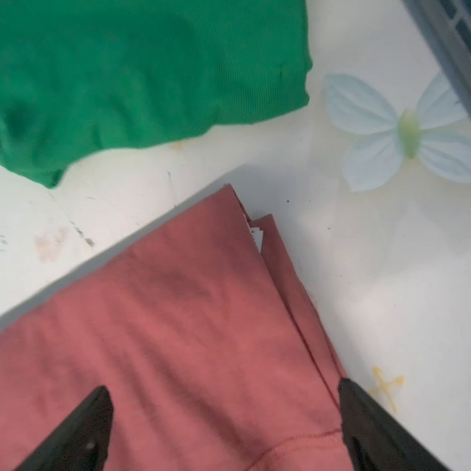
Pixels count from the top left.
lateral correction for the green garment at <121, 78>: left
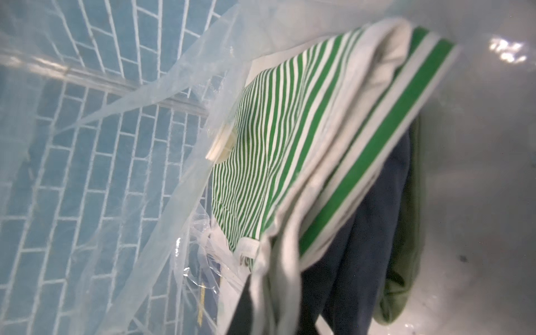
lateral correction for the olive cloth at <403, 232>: right
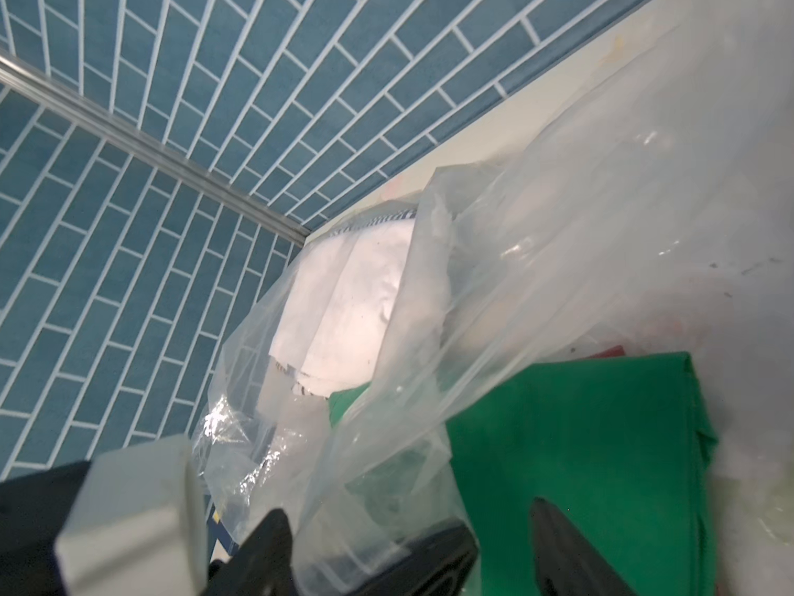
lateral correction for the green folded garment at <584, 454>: right
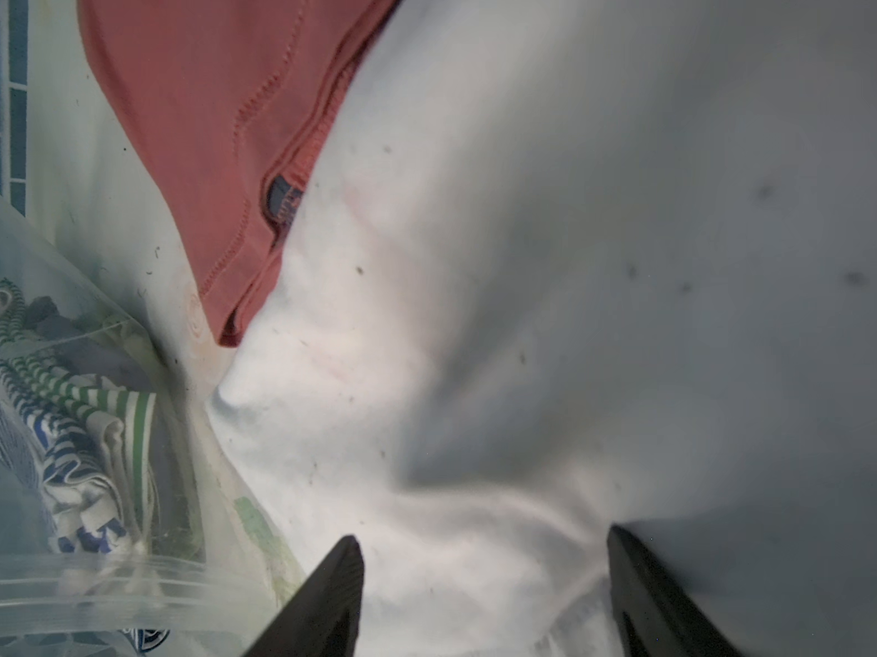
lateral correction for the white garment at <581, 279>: right
